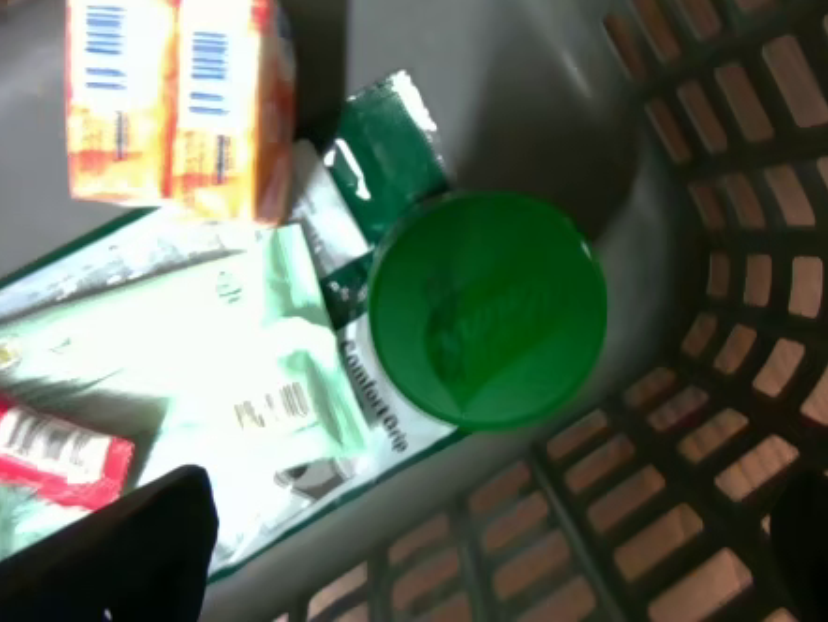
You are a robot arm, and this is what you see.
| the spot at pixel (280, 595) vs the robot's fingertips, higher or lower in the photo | lower |
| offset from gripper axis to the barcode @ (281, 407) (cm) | left: 7.2 and down: 5.9 |
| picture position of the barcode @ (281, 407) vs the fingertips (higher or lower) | higher |
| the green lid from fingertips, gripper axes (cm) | right: 0.1, up: 0.0 and forward: 7.1 |
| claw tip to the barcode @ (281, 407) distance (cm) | 13.7 |
